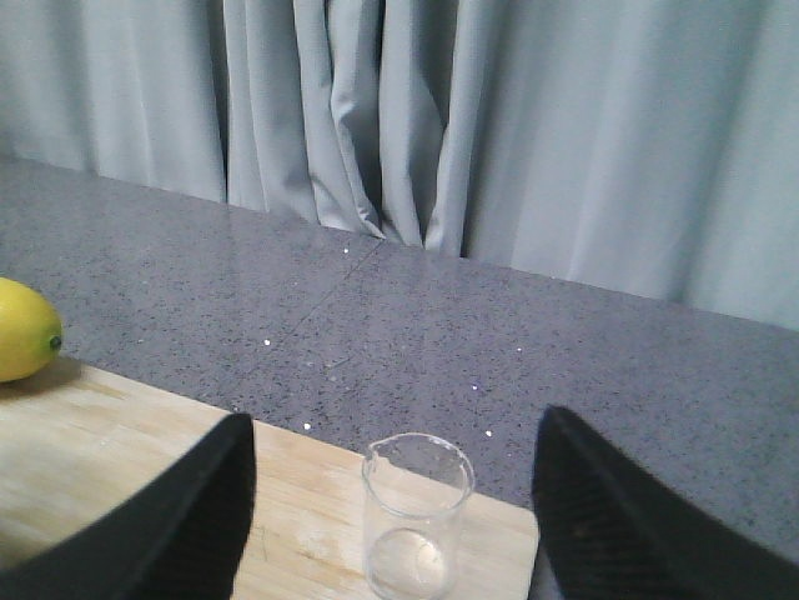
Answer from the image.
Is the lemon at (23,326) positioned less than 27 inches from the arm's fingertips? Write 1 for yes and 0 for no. 1
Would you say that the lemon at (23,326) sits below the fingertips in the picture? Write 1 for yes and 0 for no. 0
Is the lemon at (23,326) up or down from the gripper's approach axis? down
